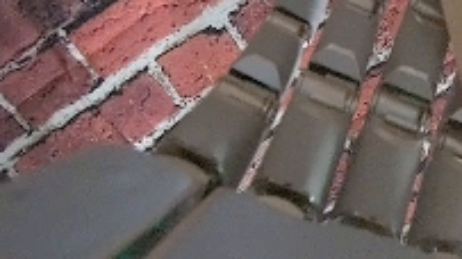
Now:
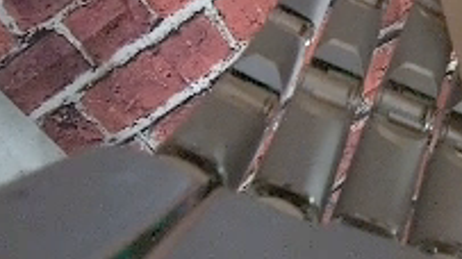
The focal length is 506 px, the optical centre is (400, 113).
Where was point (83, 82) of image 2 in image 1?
[16, 148]
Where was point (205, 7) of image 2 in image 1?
[149, 66]
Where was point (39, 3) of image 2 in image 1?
out of view
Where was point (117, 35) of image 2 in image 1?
[54, 97]
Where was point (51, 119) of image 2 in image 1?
out of view
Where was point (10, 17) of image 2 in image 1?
out of view
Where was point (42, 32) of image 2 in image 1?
out of view
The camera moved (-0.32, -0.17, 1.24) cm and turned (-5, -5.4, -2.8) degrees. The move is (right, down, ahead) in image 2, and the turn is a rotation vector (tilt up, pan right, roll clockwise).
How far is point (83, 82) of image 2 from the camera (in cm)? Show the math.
In image 1: (16, 148)
Lens distortion: small
With the camera's turn undone = (16, 148) rotated by (5, 5.4, 2.8) degrees = (86, 86)
Parallax in y = 86 - 82 = 4 px, too small to triangulate
Depth ≈ 57.9 cm
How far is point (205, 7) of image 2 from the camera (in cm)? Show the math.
In image 1: (149, 66)
Lens distortion: small, but non-square pixels can throw off triangulation
Depth ≈ 56.9 cm
